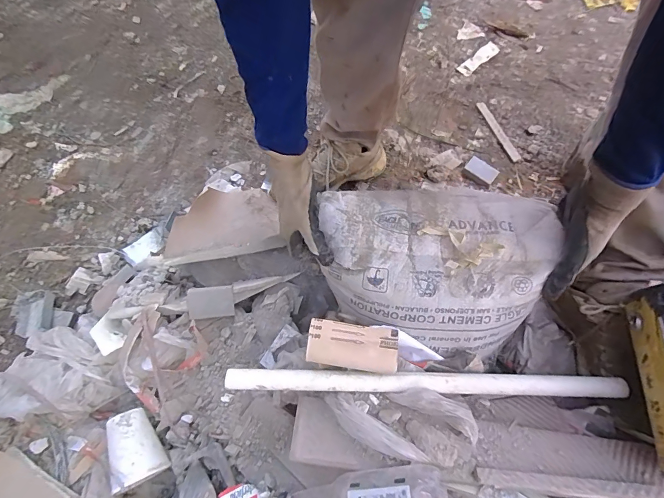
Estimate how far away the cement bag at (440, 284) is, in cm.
53.5
